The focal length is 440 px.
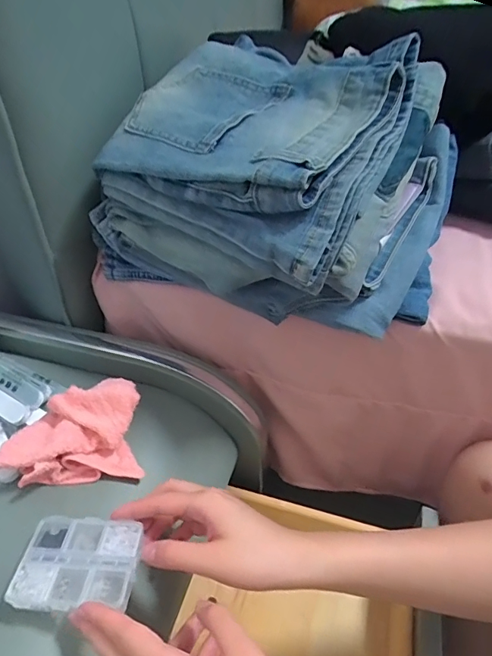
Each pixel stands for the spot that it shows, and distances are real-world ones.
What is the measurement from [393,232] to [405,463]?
0.264 metres

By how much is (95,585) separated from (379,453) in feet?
1.073

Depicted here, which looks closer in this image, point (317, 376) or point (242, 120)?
point (242, 120)

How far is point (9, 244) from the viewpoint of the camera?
1.542ft

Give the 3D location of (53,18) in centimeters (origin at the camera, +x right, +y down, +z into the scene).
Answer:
(-19.9, -32.0, 44.9)

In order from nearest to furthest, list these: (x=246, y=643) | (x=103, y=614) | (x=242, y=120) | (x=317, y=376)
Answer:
1. (x=246, y=643)
2. (x=103, y=614)
3. (x=242, y=120)
4. (x=317, y=376)

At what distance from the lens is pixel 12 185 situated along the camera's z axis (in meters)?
0.407

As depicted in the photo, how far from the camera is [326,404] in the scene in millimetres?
490

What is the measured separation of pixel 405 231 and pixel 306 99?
14.9 centimetres

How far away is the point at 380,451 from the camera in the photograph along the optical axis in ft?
1.653

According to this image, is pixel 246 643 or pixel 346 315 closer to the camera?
pixel 246 643

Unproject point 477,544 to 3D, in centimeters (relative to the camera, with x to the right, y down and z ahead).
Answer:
(16.9, 15.8, 32.4)

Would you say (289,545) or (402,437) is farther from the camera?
(402,437)

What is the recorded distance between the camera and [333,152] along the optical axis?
32.7 cm

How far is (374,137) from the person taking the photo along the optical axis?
33.4 centimetres

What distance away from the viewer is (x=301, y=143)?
1.123ft

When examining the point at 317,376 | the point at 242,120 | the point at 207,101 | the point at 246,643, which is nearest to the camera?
the point at 246,643

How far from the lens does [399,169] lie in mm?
363

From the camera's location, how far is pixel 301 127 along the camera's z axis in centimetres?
35.8

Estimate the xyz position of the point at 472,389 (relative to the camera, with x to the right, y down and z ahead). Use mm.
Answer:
(226, 61, 440)

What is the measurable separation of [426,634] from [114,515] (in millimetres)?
277

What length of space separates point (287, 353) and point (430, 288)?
0.505ft

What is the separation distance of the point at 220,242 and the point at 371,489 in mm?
376
